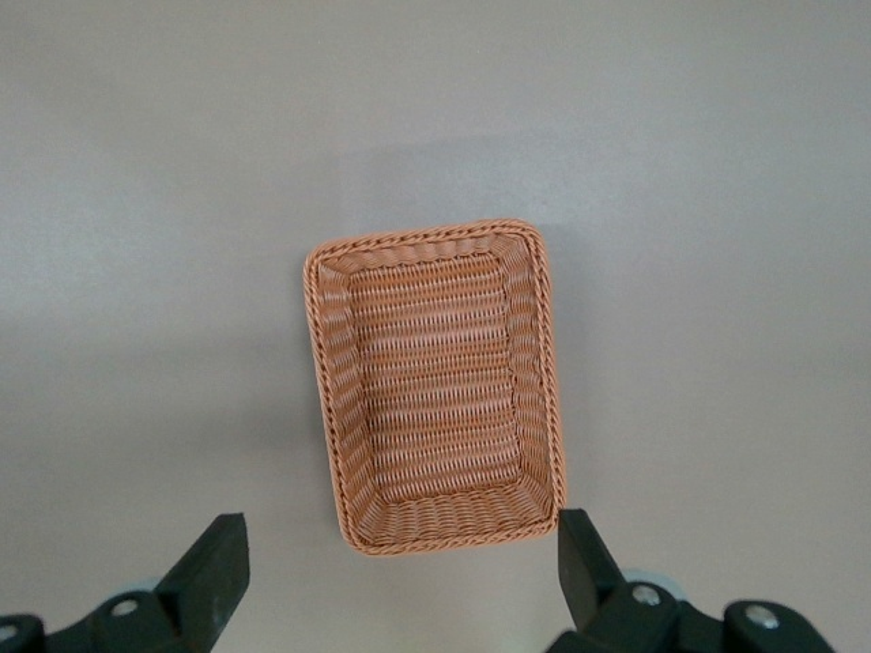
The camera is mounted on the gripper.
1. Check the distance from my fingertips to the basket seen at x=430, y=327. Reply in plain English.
Straight-line range from the fingertips to the basket: 426 millimetres.
